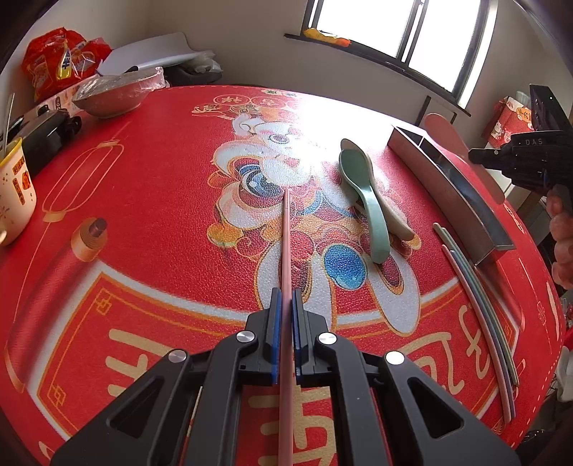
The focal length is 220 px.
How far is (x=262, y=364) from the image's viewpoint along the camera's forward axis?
2.69 inches

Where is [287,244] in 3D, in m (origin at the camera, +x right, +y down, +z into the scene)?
(0.002, 0.004, 0.157)

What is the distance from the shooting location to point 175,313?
112 mm

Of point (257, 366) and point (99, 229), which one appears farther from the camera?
point (99, 229)

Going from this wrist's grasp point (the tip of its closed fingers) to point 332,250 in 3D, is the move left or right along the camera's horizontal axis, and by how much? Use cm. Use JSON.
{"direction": "right", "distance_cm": 3.7}

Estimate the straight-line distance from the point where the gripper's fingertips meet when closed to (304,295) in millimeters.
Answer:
14

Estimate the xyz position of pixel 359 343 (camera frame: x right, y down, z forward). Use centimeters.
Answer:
(4.6, 6.5, 12.0)

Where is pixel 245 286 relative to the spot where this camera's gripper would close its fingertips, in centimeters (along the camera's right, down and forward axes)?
(-2.4, -0.5, 0.2)

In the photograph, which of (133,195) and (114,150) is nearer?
(133,195)

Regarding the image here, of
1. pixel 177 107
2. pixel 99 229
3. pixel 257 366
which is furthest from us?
pixel 177 107

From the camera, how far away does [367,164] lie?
22.2 cm

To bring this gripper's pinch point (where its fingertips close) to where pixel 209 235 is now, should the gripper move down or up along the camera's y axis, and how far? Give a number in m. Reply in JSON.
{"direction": "up", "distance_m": 0.037}

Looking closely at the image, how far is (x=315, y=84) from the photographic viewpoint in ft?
3.364

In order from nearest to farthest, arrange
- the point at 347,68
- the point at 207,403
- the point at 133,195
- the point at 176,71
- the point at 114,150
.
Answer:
the point at 207,403 < the point at 133,195 < the point at 114,150 < the point at 176,71 < the point at 347,68

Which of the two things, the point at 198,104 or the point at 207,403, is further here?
the point at 198,104

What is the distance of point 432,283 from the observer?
16.2cm

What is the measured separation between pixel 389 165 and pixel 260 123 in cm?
20.0

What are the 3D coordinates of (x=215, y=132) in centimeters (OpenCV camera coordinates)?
(-9.2, -14.0, 25.7)

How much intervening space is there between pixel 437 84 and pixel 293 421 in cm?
202.9

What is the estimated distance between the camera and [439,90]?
3.517 ft

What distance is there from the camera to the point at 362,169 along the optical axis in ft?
0.733

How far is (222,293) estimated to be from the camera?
0.127 meters

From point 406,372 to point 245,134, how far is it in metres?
0.290

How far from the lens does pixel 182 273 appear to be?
0.129 m

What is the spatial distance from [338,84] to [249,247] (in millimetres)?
1301

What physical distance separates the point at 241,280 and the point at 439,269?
18.0cm

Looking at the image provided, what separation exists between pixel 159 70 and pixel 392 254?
470 mm
